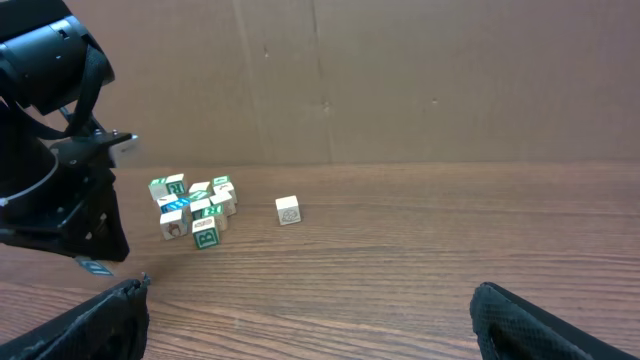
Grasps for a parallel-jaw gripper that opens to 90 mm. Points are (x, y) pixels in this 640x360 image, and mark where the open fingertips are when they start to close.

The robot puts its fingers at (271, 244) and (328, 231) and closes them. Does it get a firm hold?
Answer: No

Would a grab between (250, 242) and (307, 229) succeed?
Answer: No

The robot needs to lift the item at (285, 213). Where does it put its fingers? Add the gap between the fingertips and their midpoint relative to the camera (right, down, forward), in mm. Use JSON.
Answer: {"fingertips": [[273, 220], [304, 212]], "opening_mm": 47, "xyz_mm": [-41, 55, 478]}

